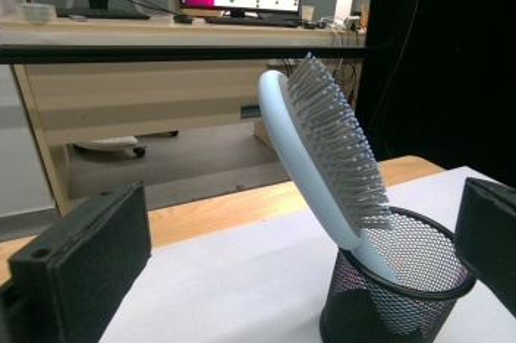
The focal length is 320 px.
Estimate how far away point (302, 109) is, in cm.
15.7
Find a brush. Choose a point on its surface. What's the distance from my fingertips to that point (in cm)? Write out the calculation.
Where the fingertips would meet: pixel (295, 192), depth: about 11.4 cm
Brush: pixel (318, 139), depth: about 15.8 cm
Ahead = object depth - fingertip depth = 15.8 - 11.4 = 4.4 cm
Right of the fingertips: about 1.5 cm
Down from the fingertips: about -2.3 cm
Straight-line distance = sqrt(ahead^2 + right^2 + down^2) = sqrt(4.4^2 + 1.5^2 + (-2.3)^2) = 5.2 cm
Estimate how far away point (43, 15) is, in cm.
98.9
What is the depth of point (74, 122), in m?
1.185
